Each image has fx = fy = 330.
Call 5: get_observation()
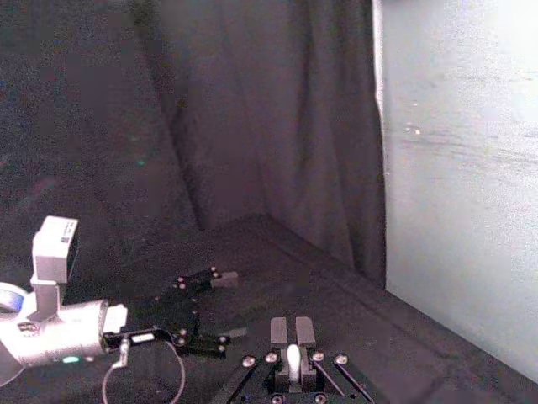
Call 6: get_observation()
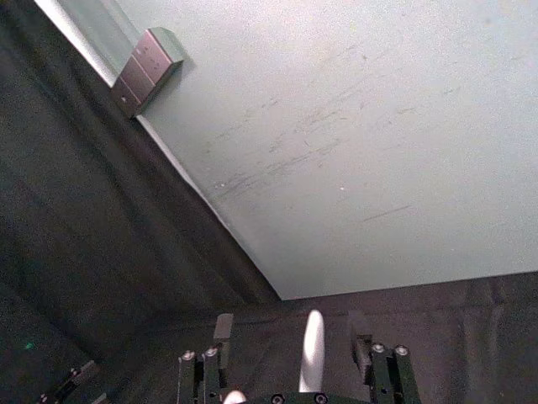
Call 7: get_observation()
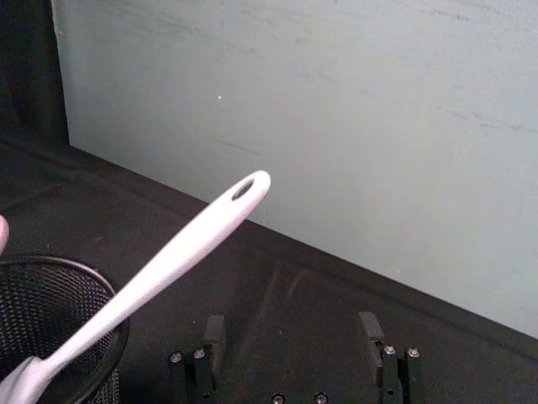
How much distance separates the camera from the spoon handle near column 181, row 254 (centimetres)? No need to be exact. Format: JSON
{"answer_cm": 13}

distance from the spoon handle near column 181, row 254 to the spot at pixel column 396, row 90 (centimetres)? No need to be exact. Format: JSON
{"answer_cm": 53}

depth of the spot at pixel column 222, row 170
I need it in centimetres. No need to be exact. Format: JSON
{"answer_cm": 74}

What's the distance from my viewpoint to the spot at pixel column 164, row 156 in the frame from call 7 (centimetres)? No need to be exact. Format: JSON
{"answer_cm": 78}

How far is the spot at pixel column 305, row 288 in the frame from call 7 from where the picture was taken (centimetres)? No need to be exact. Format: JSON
{"answer_cm": 33}

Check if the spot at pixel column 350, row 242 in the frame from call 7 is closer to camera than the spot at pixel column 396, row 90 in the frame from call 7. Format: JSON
{"answer": false}

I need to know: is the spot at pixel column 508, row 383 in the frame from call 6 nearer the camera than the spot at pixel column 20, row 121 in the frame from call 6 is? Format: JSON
{"answer": true}

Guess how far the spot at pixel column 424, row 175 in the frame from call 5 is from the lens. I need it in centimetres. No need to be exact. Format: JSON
{"answer_cm": 75}

